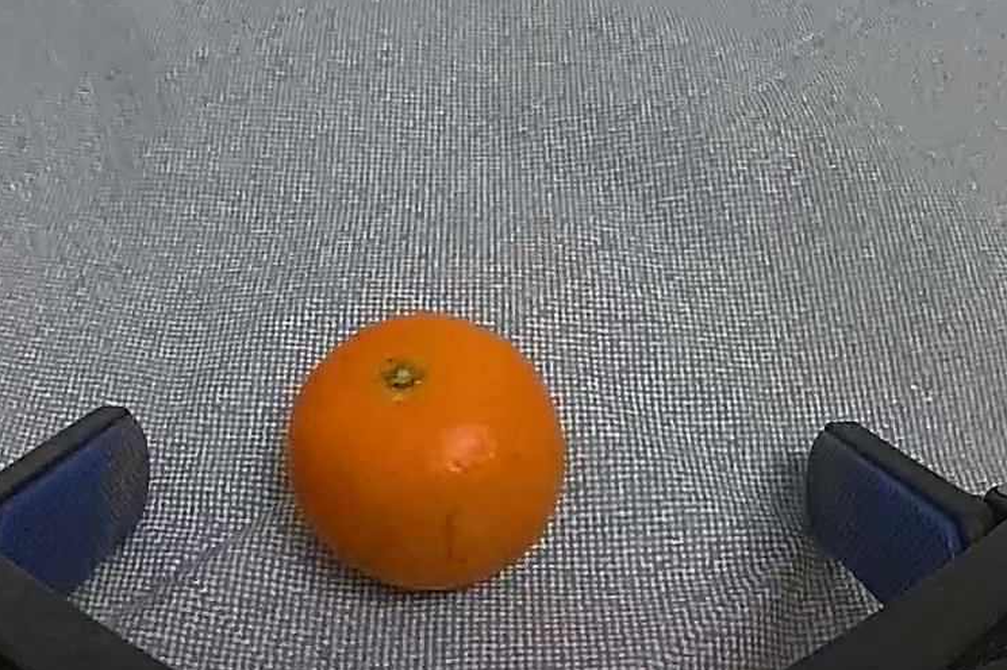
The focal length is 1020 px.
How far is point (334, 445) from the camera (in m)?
0.121
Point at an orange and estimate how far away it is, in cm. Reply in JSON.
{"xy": [425, 443], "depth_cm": 11.9}
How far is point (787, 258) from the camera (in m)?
0.163
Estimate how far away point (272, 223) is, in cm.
16.7
